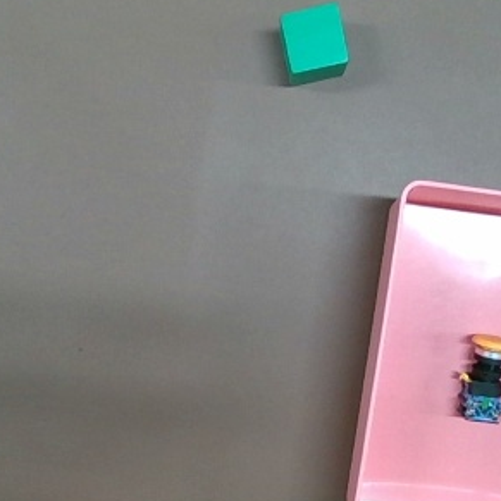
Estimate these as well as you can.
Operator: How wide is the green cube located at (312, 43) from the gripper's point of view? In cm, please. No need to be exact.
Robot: About 5 cm, judging by the image.
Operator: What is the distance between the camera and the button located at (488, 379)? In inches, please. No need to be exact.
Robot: 24 in or so.
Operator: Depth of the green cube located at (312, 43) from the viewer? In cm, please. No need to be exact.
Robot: Somewhere near 55 cm.
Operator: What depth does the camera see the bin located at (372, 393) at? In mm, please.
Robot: Close to 558 mm.
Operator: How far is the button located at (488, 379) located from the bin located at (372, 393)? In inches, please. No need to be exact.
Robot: I get 5 in.
